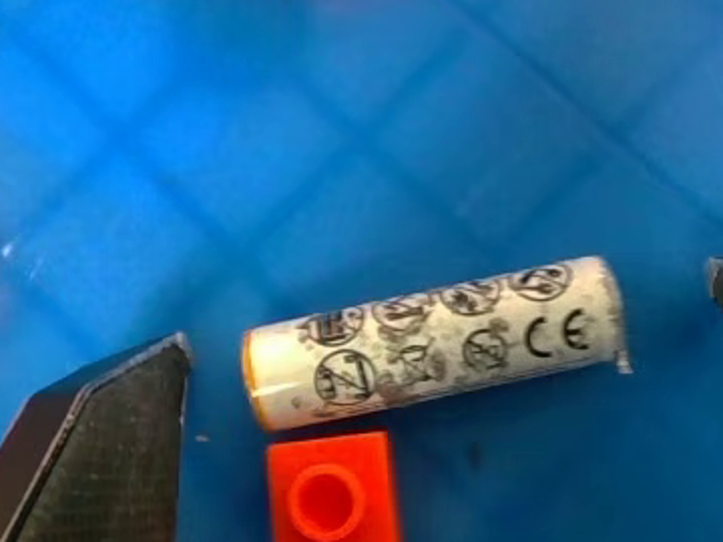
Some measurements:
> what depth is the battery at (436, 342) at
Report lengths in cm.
10.1 centimeters
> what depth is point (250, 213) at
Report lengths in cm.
11.9 centimeters
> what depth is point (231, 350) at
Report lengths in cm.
11.5 centimeters
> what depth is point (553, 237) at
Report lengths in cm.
11.4 centimeters
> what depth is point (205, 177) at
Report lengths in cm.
12.1 centimeters
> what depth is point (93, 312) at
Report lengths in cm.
11.8 centimeters
